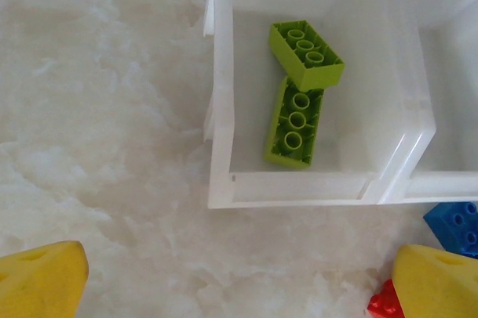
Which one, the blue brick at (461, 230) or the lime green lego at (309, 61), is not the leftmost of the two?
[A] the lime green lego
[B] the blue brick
[B]

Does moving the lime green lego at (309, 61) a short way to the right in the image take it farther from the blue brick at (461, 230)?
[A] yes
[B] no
[B]

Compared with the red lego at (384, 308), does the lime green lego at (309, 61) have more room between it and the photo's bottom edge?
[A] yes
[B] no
[A]

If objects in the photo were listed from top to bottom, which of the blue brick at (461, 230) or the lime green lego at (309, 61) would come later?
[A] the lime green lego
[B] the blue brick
[B]

